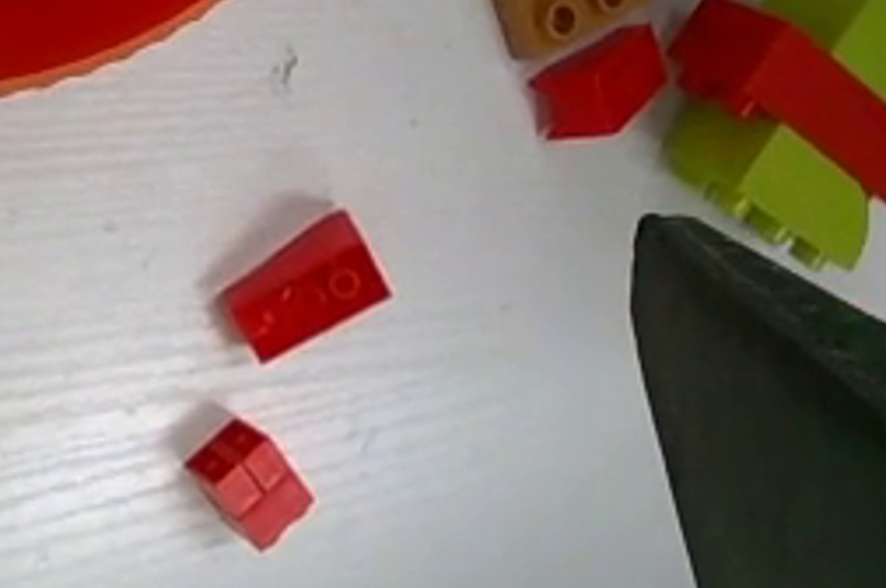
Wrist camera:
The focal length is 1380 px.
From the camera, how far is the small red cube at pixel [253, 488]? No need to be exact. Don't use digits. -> twenty-nine centimetres
